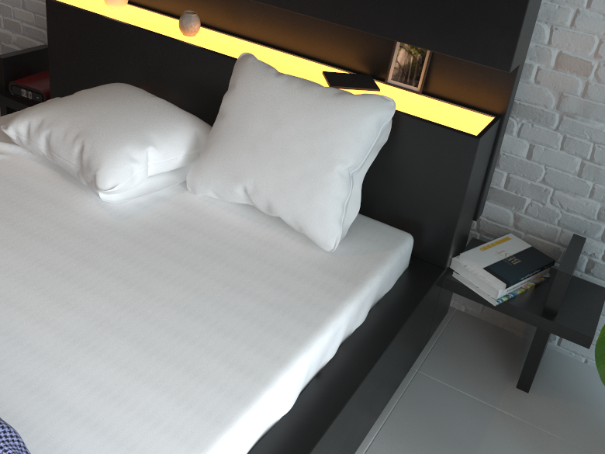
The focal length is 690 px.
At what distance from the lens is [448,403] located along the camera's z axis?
6.80 feet

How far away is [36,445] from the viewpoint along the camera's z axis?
49.6 inches

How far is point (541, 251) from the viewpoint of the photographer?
2.14 meters

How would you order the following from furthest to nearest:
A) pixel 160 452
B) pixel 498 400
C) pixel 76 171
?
pixel 498 400 → pixel 76 171 → pixel 160 452

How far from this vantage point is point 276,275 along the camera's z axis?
1.77m

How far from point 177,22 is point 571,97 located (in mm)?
1360

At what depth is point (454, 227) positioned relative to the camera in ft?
6.54

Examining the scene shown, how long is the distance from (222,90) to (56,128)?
53 centimetres

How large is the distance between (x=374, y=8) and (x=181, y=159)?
727mm

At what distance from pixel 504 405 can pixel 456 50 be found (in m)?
1.07

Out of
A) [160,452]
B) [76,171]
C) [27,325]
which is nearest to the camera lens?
[160,452]

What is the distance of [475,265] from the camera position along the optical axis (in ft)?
6.71

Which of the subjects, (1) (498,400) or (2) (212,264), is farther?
(1) (498,400)

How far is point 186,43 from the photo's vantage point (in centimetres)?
223

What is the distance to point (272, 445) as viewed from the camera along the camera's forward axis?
1446 mm

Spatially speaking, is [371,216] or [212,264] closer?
[212,264]

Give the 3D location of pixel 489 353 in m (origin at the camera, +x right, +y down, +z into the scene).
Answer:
(0.62, 0.42, 2.28)

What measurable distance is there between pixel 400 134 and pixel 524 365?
0.81 meters

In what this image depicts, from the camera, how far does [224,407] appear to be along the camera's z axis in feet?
4.53

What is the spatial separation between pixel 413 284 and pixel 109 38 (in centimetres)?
135

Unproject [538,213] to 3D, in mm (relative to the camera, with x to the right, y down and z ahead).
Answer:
(753, -44, 2159)

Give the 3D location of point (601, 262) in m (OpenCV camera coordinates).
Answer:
(0.94, 0.11, 2.12)

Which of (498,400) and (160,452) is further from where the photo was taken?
(498,400)
